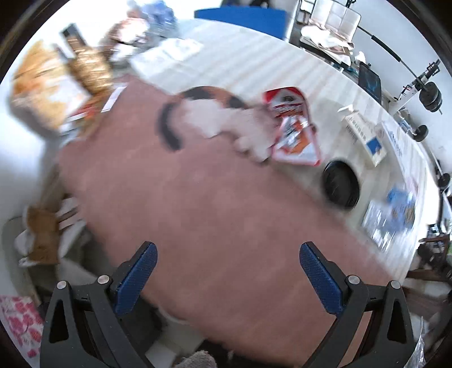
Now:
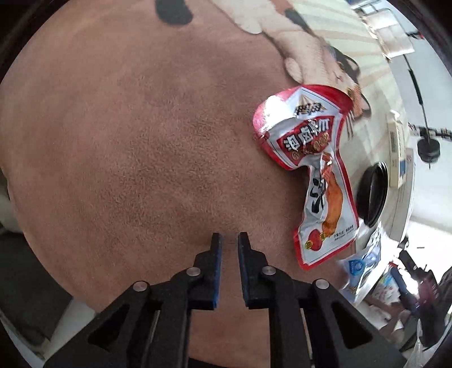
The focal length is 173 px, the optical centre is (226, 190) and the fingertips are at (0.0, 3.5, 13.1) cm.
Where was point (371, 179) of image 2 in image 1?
[334, 176]
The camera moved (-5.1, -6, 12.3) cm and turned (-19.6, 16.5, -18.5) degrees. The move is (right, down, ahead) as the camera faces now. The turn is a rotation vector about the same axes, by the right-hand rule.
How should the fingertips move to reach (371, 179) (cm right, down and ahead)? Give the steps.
In image 1: (334, 176)
Lens distortion: too large to triangulate
Depth by eye ≈ 16.1 cm
Right of the camera ≈ 18.4 cm
Down from the camera ≈ -1.4 cm
Offset = (right, down, depth) - fingertips = (18.4, -1.4, 16.1) - (0.0, 3.5, 13.1) = (18.4, -4.9, 3.0) cm
Would closing now pinch that exact spot? no
